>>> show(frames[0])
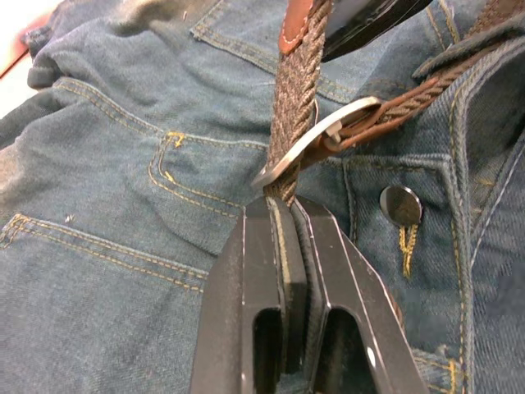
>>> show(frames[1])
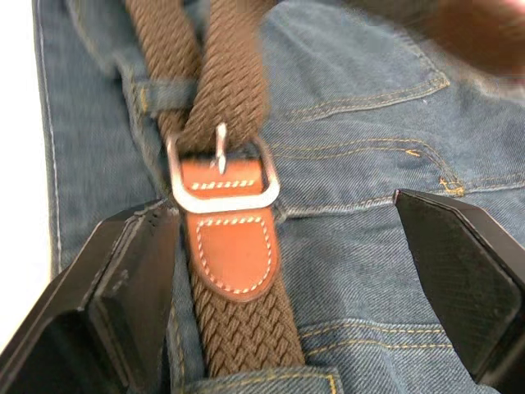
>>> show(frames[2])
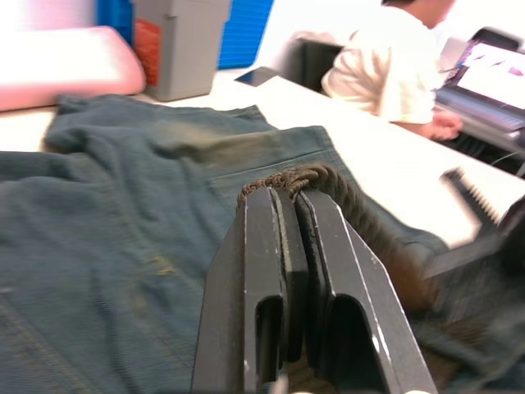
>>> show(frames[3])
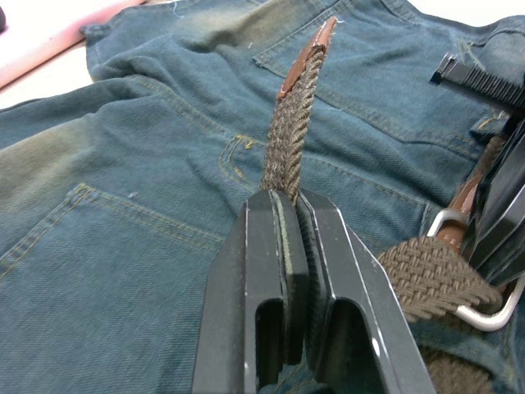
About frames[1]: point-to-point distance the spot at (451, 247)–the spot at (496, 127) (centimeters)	20.8
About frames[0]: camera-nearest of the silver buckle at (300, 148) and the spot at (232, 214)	silver buckle at (300, 148)
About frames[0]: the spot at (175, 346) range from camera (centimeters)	14.7
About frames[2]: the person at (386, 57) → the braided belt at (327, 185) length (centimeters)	95.6
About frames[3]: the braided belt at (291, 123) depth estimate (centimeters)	9.8
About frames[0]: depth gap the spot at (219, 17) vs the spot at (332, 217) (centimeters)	21.1
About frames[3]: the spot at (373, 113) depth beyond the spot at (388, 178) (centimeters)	4.9
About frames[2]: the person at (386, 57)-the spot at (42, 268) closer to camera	spot at (42, 268)
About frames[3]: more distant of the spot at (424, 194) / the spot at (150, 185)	spot at (150, 185)
